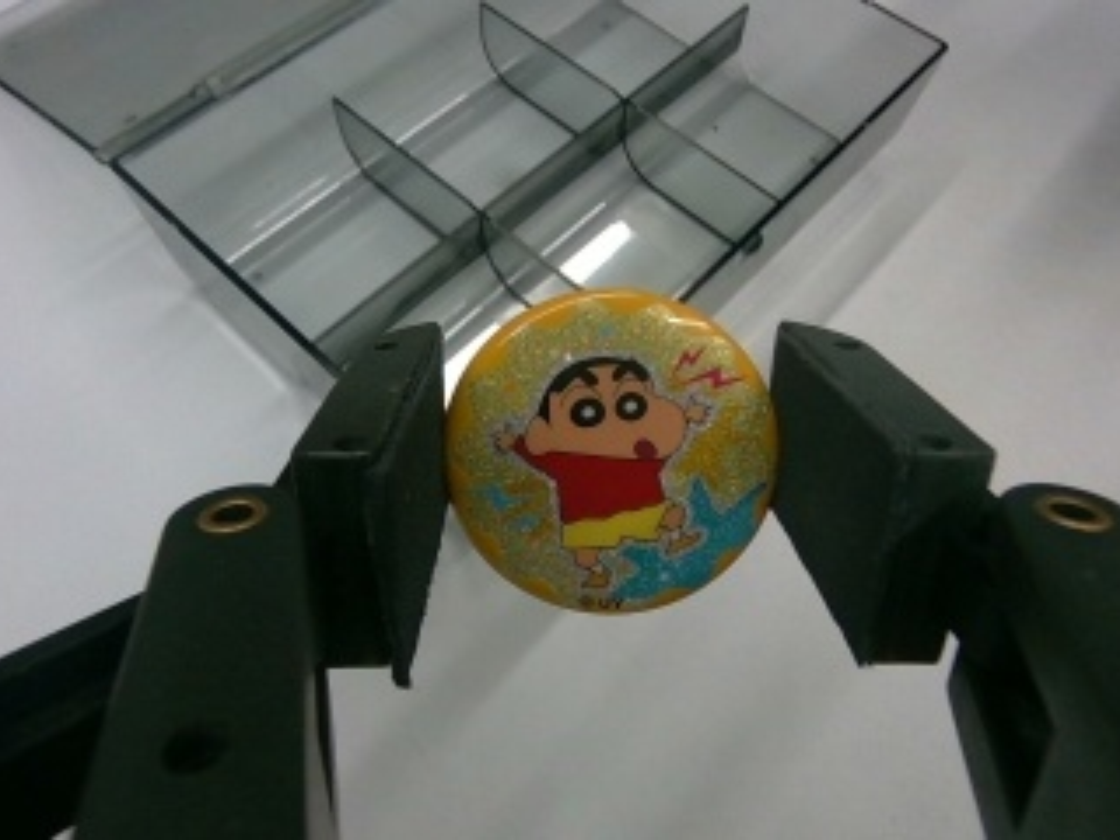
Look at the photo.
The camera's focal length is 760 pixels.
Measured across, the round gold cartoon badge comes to 1.5 inches.
